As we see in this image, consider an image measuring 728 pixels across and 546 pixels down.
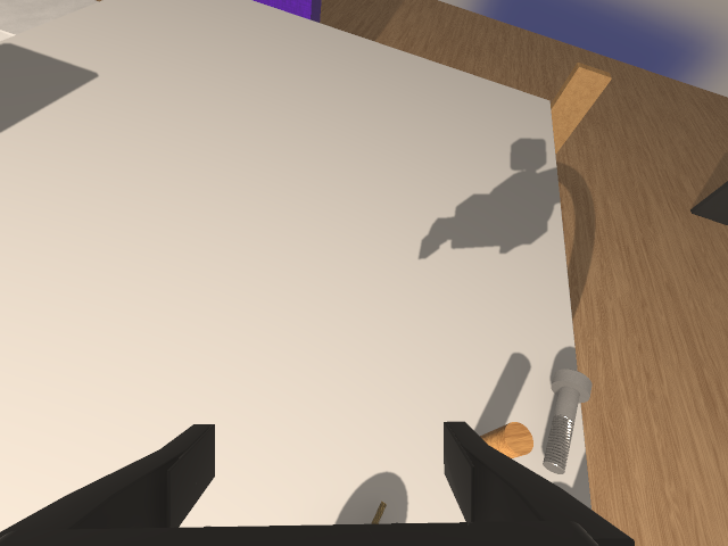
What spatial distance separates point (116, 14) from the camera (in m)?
0.716

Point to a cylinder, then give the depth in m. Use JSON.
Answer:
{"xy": [511, 439], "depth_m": 0.290}

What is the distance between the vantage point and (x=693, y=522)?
1122 millimetres

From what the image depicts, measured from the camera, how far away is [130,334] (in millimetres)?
357

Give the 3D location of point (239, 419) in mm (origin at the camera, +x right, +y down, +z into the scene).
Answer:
(-117, 138, 331)

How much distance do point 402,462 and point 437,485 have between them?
0.124ft

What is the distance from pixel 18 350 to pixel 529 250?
2.051ft

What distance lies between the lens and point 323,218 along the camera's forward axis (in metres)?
0.498

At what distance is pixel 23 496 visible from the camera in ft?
0.892

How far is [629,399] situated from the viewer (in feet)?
4.385

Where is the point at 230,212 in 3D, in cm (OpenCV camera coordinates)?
(-18.0, -8.2, 47.3)

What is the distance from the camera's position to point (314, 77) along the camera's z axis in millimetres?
717

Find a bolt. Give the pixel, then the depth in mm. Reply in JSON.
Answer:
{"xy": [564, 415], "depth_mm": 365}

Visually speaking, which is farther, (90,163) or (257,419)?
(90,163)

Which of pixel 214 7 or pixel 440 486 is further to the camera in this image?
pixel 214 7

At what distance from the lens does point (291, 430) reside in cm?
33.4

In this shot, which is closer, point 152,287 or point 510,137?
point 152,287

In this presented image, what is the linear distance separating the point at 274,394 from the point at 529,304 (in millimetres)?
349

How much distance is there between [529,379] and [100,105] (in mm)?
731
